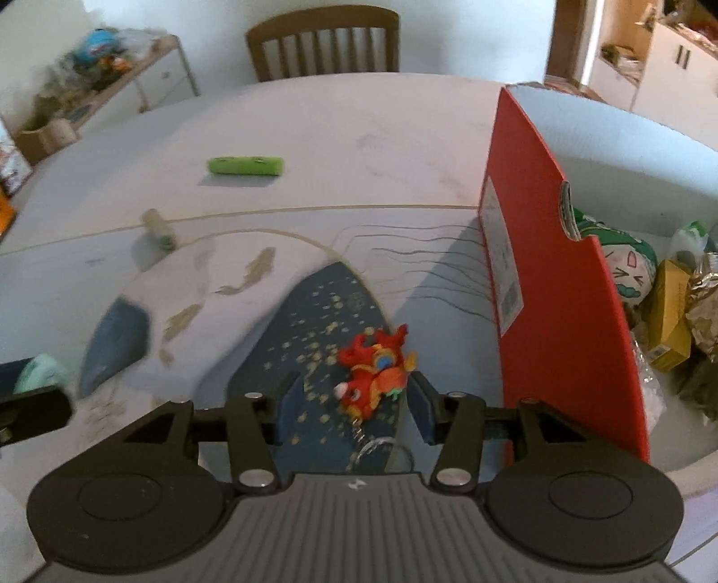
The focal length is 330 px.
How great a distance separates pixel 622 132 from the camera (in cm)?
15.4

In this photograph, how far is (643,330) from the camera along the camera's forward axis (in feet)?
0.491

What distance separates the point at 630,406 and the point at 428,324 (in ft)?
0.458

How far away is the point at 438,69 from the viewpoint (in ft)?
3.048

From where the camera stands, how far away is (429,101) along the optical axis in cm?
34.6

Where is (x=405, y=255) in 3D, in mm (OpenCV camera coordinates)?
(33, -30, 226)

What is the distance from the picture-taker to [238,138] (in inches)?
13.19

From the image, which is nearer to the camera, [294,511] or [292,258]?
[294,511]

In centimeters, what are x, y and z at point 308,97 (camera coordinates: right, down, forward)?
(-6.2, -25.7, 37.1)

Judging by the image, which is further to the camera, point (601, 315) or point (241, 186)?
point (241, 186)

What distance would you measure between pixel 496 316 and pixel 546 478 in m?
0.155

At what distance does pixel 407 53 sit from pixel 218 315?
3.610ft

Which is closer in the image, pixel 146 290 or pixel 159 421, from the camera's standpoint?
pixel 159 421

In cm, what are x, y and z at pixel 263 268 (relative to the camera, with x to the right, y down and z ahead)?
(-6.6, -2.2, 23.2)

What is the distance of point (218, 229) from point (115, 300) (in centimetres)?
11.1

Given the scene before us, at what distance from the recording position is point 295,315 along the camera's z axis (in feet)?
0.686

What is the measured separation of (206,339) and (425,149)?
9.86 inches

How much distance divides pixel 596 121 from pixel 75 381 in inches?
16.73

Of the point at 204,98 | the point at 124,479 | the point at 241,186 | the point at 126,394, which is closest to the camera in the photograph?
the point at 124,479

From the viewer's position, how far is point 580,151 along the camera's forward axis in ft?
0.576

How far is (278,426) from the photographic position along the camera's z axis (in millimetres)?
91

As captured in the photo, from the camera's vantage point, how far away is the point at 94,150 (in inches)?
16.34

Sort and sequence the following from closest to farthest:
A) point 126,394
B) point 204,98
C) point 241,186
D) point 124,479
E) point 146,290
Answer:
1. point 124,479
2. point 126,394
3. point 146,290
4. point 241,186
5. point 204,98
